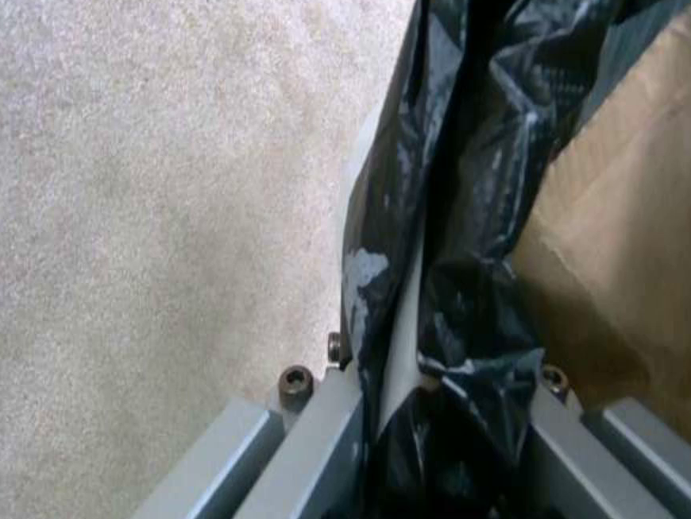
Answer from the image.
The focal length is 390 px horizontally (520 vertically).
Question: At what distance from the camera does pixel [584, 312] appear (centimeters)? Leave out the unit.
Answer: 11.3

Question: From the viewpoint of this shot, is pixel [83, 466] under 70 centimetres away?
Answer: Yes.

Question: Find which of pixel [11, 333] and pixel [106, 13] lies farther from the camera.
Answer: pixel [106, 13]

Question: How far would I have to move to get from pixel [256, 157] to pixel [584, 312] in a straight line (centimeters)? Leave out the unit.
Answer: 44.2

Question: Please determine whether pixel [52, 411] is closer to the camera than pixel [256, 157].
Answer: Yes.

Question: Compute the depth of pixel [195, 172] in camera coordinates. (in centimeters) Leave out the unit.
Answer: 44.2

